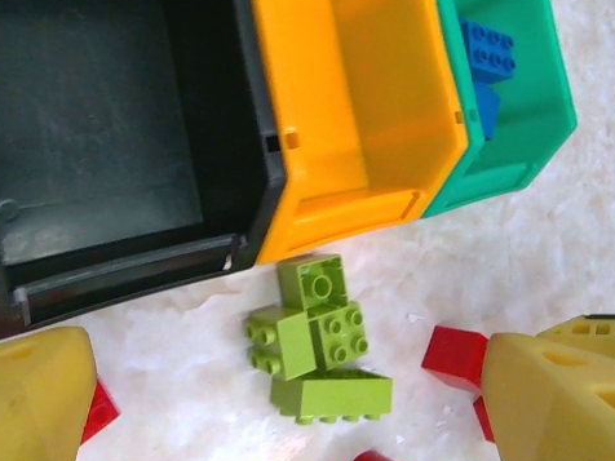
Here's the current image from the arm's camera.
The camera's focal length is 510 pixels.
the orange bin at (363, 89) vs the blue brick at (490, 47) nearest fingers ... orange bin
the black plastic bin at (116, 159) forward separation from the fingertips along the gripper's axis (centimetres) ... 16
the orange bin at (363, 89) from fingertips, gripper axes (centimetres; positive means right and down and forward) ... [5, 3, 26]
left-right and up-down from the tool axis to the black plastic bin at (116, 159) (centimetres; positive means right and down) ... [-9, 4]
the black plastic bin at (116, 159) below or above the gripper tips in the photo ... above
